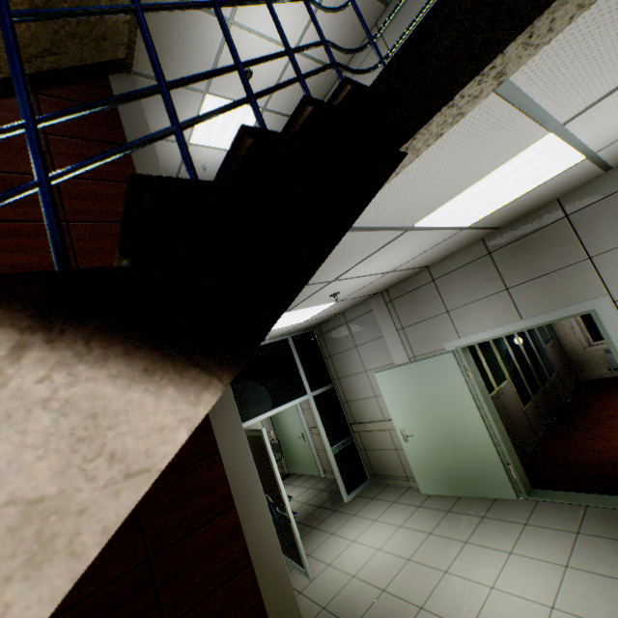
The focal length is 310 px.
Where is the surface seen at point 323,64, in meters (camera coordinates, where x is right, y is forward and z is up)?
(0.23, 4.80, 3.80)

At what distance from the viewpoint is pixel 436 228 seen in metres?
2.76

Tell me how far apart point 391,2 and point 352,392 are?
618 cm

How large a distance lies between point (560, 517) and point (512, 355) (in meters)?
2.80

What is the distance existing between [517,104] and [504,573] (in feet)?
13.2

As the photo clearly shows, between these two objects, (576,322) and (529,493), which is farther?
(576,322)

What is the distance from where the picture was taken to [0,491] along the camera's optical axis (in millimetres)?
327

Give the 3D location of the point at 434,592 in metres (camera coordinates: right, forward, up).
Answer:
(1.27, 3.14, -2.88)

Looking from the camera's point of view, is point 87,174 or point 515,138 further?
point 87,174

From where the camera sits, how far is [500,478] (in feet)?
13.5

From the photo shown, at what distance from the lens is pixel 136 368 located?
17.2 inches

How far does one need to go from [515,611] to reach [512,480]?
1.71 m

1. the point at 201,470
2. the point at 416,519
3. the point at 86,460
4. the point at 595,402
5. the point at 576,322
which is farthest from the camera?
the point at 576,322

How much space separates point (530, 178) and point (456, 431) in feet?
11.5

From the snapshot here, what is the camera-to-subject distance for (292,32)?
164 inches

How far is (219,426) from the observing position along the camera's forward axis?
119 inches

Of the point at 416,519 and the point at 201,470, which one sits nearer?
the point at 201,470

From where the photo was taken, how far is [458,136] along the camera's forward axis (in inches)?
55.1

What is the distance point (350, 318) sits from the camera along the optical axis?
19.2 ft

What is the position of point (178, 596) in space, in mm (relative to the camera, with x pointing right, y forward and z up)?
(-1030, 2434, -2262)

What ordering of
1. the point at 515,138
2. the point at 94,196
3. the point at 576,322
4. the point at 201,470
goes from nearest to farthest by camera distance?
the point at 515,138 → the point at 201,470 → the point at 94,196 → the point at 576,322

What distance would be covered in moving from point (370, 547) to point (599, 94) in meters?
5.09

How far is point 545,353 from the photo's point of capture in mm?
6598
